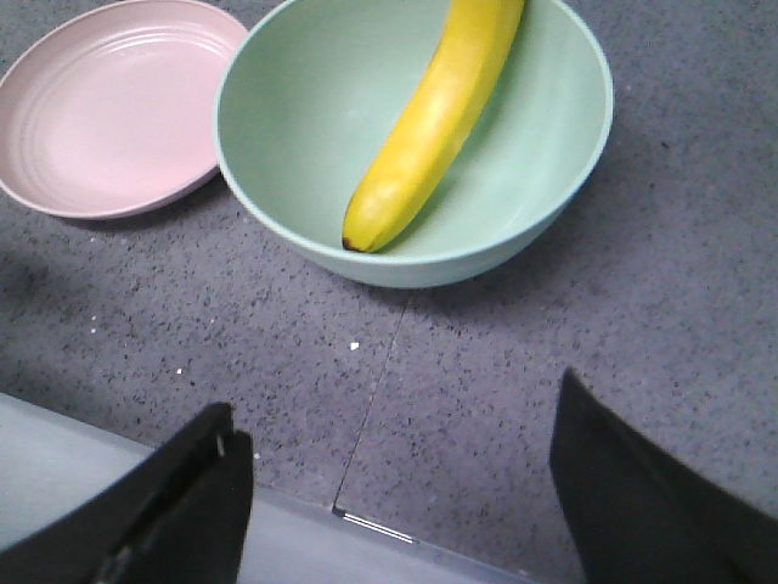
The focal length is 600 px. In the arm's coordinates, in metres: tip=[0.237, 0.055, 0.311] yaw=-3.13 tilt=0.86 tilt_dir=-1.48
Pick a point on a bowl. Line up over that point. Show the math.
Bowl: pixel (320, 82)
Going straight down, the gripper lands at: (441, 542)
Error right in the image ≈ -0.057 m
Error up in the image ≈ 0.257 m
Image right, in the arm's axes = (cos(yaw), sin(yaw)) = (cos(-3.13), sin(-3.13)) = (-1.000, -0.012)
Image up, in the arm's axes = (-sin(yaw), cos(yaw)) = (0.012, -1.000)
Move = error right × image right + error up × image up = -0.057 × (-1.000, -0.012) + 0.257 × (0.012, -1.000) = (0.060, -0.256) m
Target = tip + move = (0.237, 0.055) + (0.060, -0.256) = (0.297, -0.201) m
Length of the move = √(0.060² + (-0.256)²) = 0.263 m
Already lined up (within 0.02 m)? 0.263 ≥ 0.02, so no
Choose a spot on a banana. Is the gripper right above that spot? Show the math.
Banana: pixel (433, 127)
Going straight down, the gripper lands at: (441, 542)
Error right in the image ≈ 0.010 m
Error up in the image ≈ 0.205 m
Image right, in the arm's axes = (cos(yaw), sin(yaw)) = (cos(-3.13), sin(-3.13)) = (-1.000, -0.012)
Image up, in the arm's axes = (-sin(yaw), cos(yaw)) = (0.012, -1.000)
Move = error right × image right + error up × image up = 0.010 × (-1.000, -0.012) + 0.205 × (0.012, -1.000) = (-0.008, -0.205) m
Target = tip + move = (0.237, 0.055) + (-0.008, -0.205) = (0.229, -0.150) m
Length of the move = √((-0.008)² + (-0.205)²) = 0.205 m
Lined up (within 0.02 m)? 0.205 ≥ 0.02, so no
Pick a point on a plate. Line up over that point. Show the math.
Plate: pixel (106, 102)
Going straight down, the gripper lands at: (441, 542)
Error right in the image ≈ -0.228 m
Error up in the image ≈ 0.302 m
Image right, in the arm's axes = (cos(yaw), sin(yaw)) = (cos(-3.13), sin(-3.13)) = (-1.000, -0.012)
Image up, in the arm's axes = (-sin(yaw), cos(yaw)) = (0.012, -1.000)
Move = error right × image right + error up × image up = -0.228 × (-1.000, -0.012) + 0.302 × (0.012, -1.000) = (0.232, -0.299) m
Target = tip + move = (0.237, 0.055) + (0.232, -0.299) = (0.469, -0.244) m
Length of the move = √(0.232² + (-0.299)²) = 0.378 m
Already lined up (within 0.02 m)? 0.378 ≥ 0.02, so no
